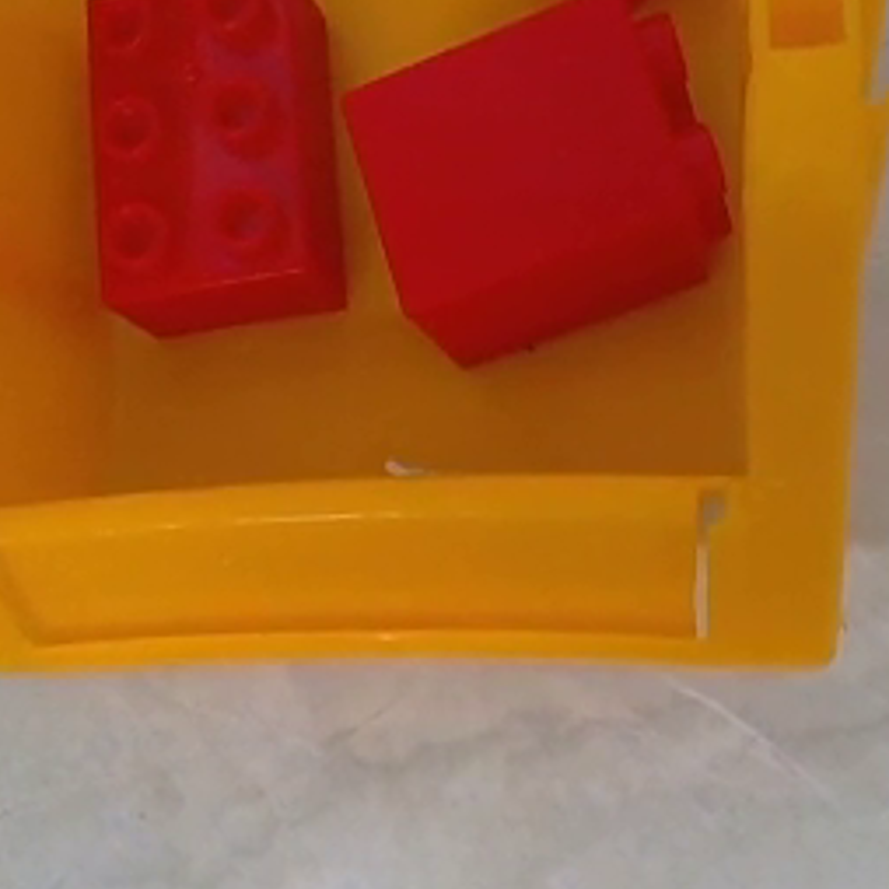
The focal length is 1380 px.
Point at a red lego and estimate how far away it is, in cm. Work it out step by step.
Pixel: (544, 162)
Edge pixels: (384, 233), (693, 122)
Apparent span = √((693 − 384)² + (233 − 122)²) = 328 px
Real span ≈ 4.1 cm
Distance = focal length × real span / apparent span = 1380 × 4.1 / 328 = 17.2 cm
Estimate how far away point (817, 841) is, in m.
0.188
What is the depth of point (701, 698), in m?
0.194
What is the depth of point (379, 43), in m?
0.211
